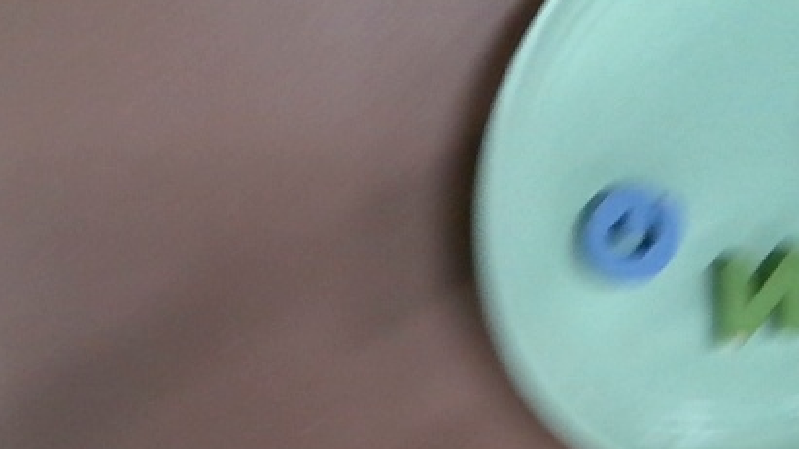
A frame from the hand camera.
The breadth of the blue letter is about 0.03 m.
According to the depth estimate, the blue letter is 0.24 m from the camera.
